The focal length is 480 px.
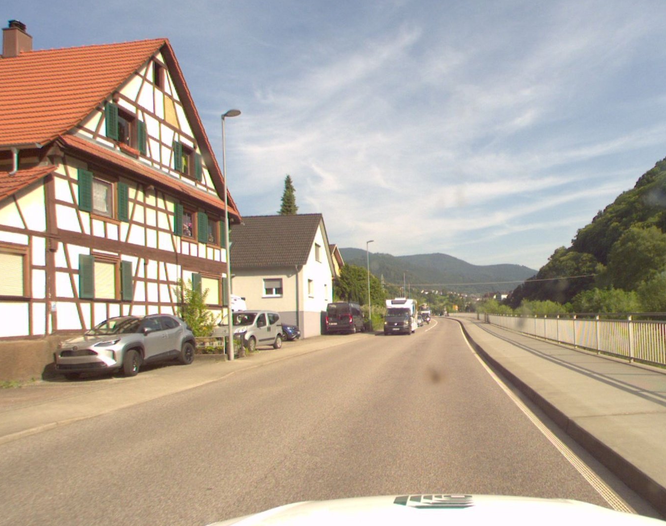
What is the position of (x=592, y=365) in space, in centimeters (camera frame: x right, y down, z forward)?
(620, 238, 1035)

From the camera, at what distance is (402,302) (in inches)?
1511

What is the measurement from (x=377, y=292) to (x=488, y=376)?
5952cm

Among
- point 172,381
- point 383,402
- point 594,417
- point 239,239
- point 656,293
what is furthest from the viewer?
point 656,293

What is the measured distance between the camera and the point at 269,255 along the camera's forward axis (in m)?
34.6

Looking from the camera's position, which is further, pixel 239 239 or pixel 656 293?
pixel 656 293

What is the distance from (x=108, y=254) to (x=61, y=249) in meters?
1.58

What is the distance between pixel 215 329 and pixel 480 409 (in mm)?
14076

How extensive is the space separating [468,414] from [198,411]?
177 inches

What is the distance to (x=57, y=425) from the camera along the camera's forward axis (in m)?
7.48

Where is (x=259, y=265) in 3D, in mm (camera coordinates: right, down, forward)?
(-4534, 275, 33752)

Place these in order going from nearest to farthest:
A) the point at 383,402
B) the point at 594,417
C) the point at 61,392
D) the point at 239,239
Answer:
1. the point at 594,417
2. the point at 383,402
3. the point at 61,392
4. the point at 239,239

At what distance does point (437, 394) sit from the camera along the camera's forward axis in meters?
8.89

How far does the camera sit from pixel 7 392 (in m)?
11.8

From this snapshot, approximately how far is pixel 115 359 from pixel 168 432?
21.4 feet

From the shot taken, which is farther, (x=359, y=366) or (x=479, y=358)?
(x=479, y=358)

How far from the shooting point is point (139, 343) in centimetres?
1326

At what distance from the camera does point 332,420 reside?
23.1 ft

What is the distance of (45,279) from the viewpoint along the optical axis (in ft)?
46.4

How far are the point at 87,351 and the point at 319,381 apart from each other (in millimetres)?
5543

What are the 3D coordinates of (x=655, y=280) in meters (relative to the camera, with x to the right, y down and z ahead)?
(45.93, 2.11, 61.07)

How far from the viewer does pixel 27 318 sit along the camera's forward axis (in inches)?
535

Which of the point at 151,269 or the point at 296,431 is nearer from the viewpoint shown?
the point at 296,431
